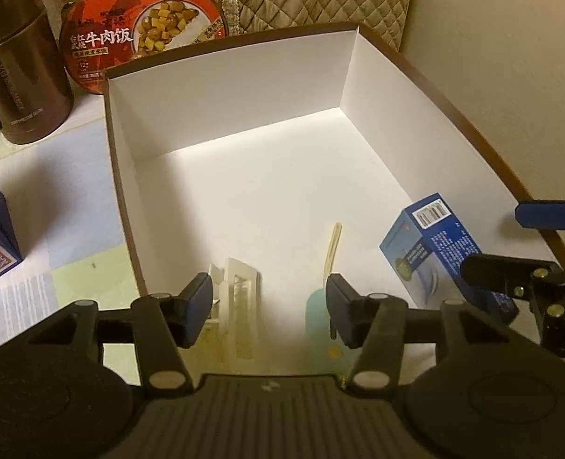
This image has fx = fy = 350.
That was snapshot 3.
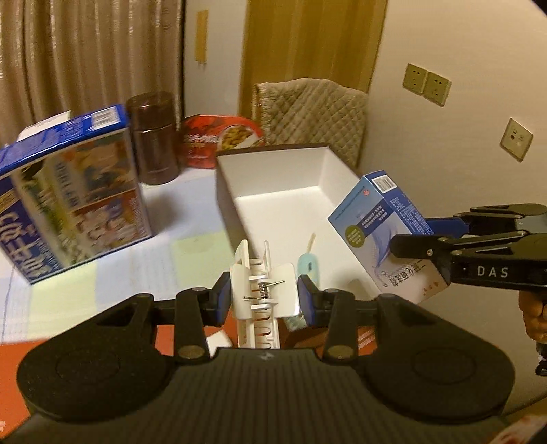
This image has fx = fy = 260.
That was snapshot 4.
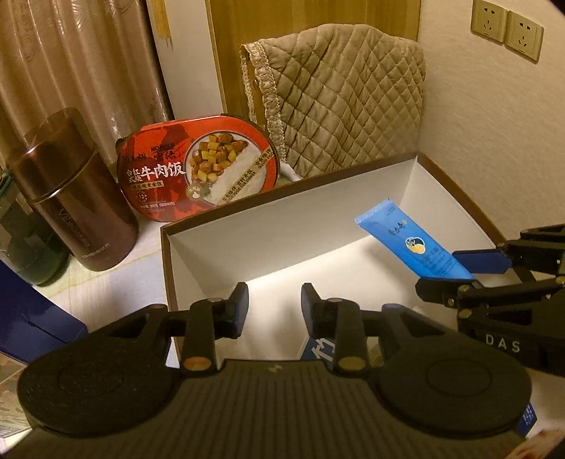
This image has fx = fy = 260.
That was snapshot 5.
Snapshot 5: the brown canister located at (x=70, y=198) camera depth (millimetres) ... 221
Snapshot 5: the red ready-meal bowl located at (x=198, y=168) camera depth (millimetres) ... 297
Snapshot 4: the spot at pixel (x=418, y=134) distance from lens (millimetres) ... 696
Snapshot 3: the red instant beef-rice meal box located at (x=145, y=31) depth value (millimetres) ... 323
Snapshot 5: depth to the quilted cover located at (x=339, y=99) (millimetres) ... 388
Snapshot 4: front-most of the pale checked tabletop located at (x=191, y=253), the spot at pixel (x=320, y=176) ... pale checked tabletop located at (x=191, y=253)
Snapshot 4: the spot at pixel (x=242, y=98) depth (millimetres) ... 636
